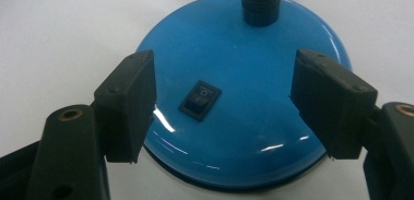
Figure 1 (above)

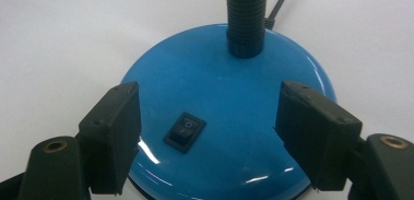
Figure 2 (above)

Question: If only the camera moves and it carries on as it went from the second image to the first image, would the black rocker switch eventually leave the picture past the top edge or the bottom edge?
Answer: The top edge.

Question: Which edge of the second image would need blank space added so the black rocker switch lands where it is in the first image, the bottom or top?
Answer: Bottom.

